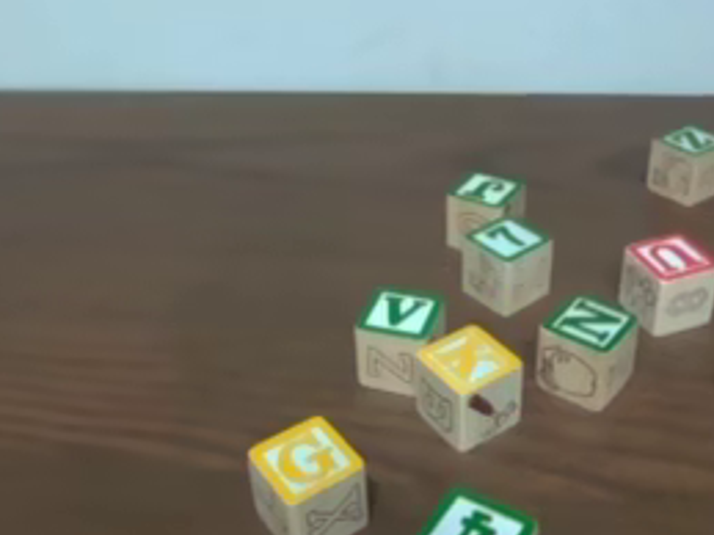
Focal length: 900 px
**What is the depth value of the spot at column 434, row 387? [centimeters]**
33.6 centimeters

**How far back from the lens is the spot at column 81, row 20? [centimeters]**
63.3 centimeters

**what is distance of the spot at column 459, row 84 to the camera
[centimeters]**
61.5 centimeters

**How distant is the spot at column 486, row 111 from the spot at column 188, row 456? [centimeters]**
33.3 centimeters

